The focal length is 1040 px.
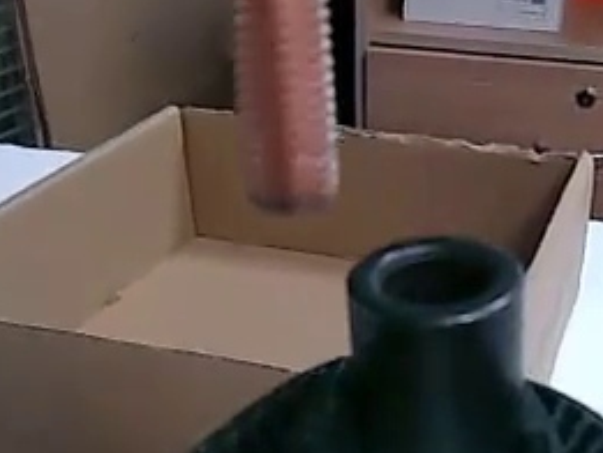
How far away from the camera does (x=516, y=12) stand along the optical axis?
1221 mm

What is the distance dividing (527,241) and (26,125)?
99.7 cm

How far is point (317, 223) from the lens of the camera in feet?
1.275

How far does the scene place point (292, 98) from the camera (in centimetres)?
10.4

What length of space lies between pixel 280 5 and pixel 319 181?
0.018 m

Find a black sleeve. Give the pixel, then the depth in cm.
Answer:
[437,364], 11.5 cm

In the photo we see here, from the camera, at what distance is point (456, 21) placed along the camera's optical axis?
1.254 metres

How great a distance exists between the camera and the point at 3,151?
516 millimetres

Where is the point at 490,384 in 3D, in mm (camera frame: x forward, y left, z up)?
(118, -22, -18)

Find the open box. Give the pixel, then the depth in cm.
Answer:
[216, 303], 36.2 cm

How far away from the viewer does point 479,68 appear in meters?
1.189

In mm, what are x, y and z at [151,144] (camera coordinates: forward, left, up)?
(378, 51, 28)

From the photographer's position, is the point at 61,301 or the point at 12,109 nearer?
the point at 61,301

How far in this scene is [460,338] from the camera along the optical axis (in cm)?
11.5

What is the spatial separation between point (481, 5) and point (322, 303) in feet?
3.101

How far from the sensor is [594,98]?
1155 millimetres

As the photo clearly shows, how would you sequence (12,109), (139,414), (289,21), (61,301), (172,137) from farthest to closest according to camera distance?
(12,109), (172,137), (61,301), (139,414), (289,21)
